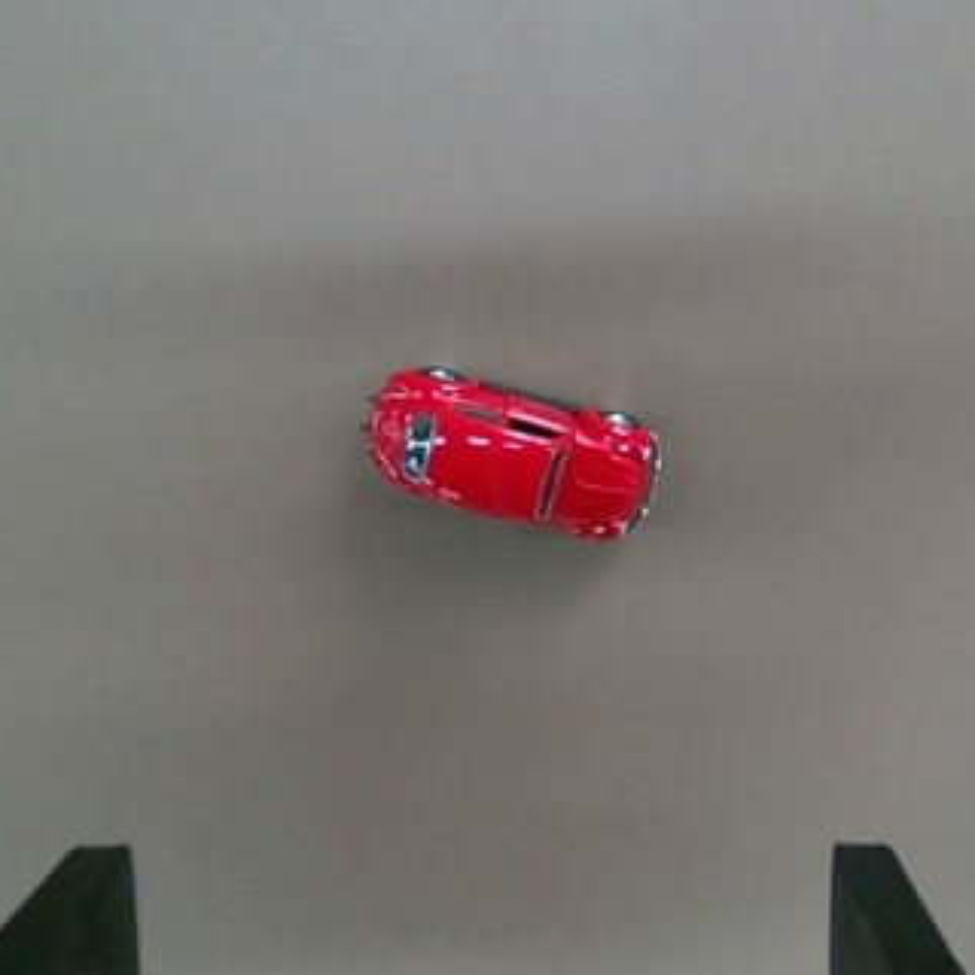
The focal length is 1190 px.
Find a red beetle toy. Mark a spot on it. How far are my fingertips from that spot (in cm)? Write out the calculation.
Where the fingertips would meet: pixel (486, 871), depth ≈ 16.4 cm
Red beetle toy: pixel (513, 452), depth ≈ 40.7 cm
Forward = object depth − fingertip depth = 40.7 − 16.4 = 24.3 cm
Right of the fingertips ≈ -0.6 cm
Down from the fingertips ≈ -5.3 cm
Distance = √(forward² + right² + down²) = √(24.3² + (-0.6)² + (-5.3)²) = 24.9 cm
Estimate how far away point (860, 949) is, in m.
0.133
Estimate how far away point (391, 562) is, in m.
0.468
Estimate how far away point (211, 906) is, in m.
0.509
